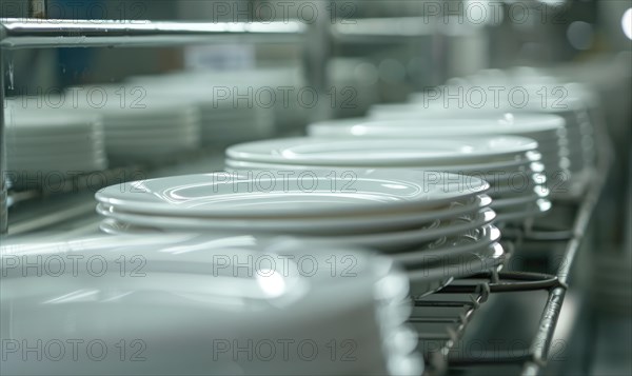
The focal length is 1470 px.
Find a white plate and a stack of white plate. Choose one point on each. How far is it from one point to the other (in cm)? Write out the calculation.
White plate: at (351, 240), depth ≈ 95.4 cm
Stack of white plate: at (323, 214), depth ≈ 95.3 cm
Difference across the image ≈ 2.5 cm
Depth difference = 95.4 − 95.3 = 0.1 cm
Total distance = √(difference across the image² + depth difference²) = √(2.5² + 0.1²) = 2.5 cm
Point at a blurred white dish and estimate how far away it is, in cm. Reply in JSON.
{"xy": [380, 152], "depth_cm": 141.8}
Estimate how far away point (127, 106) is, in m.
1.589
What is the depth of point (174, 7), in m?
1.785
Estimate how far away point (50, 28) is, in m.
1.185
